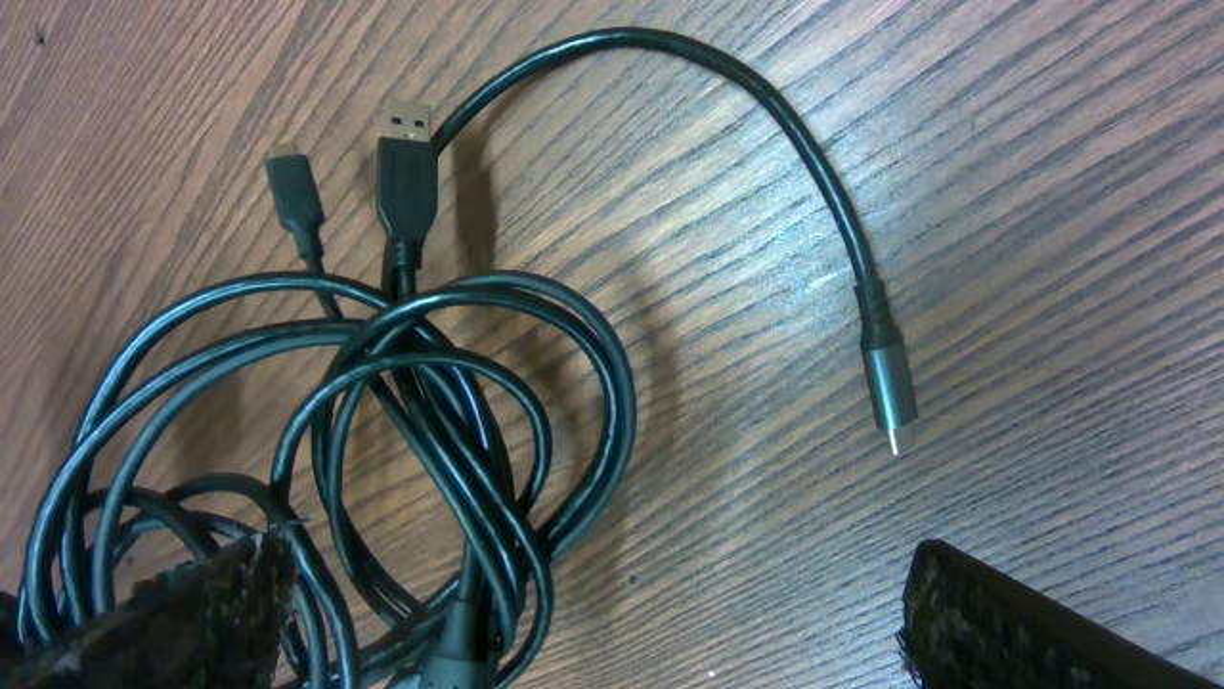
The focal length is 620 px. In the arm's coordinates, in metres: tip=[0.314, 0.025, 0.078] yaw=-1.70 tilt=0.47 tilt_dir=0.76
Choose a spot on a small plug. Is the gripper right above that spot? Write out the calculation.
Small plug: at (287, 165)
Spot straight below the gripper: (722, 424)
Offset right in the picture ≈ -0.122 m
Offset up in the picture ≈ 0.073 m
Picture right, in the arm's axes = (cos(yaw), sin(yaw)) = (cos(-1.70), sin(-1.70)) = (-0.129, -0.992)
Picture up, in the arm's axes = (-sin(yaw), cos(yaw)) = (0.992, -0.129)
Move = offset right × picture right + offset up × picture up = -0.122 × (-0.129, -0.992) + 0.073 × (0.992, -0.129) = (0.088, 0.112) m
New position = tip + move = (0.314, 0.025) + (0.088, 0.112) = (0.402, 0.137) m
Distance to move = √(0.088² + 0.112²) = 0.142 m
Lined up (within 0.02 m)? 0.142 ≥ 0.02, so no
